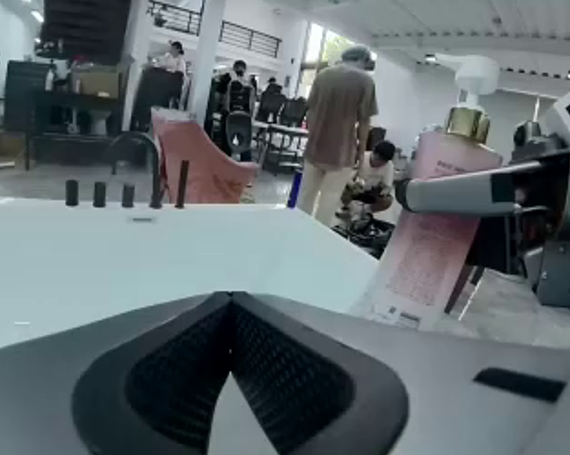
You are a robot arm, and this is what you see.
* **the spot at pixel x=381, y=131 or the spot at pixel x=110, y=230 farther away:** The spot at pixel x=381, y=131
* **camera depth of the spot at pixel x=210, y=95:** 341 centimetres
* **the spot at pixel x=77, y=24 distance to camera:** 281 centimetres
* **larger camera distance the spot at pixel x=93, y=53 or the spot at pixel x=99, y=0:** The spot at pixel x=93, y=53
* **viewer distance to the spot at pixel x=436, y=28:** 360 centimetres
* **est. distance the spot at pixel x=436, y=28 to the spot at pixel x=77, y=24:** 606 centimetres
